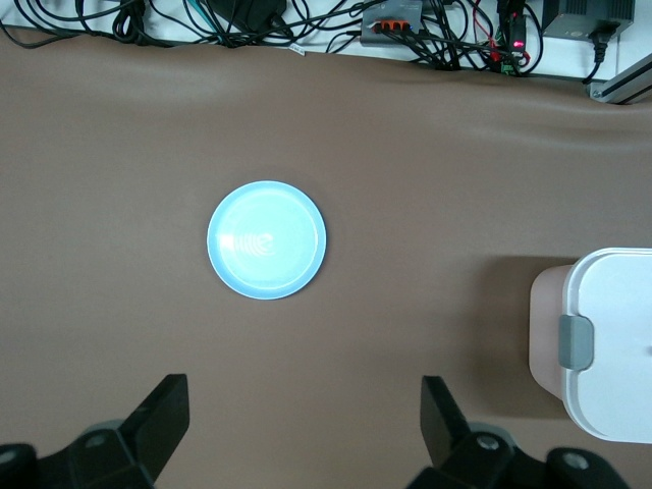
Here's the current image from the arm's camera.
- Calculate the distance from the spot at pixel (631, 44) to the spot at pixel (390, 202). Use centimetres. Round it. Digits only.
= 50
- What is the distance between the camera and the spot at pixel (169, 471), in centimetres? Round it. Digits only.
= 61
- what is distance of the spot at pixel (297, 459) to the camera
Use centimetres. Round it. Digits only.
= 62
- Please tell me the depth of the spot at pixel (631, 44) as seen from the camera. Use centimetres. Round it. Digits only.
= 67
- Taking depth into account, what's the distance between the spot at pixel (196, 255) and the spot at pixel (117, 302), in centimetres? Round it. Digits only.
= 14
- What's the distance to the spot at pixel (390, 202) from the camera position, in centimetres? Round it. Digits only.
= 64
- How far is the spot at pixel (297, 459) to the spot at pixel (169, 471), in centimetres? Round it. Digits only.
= 20
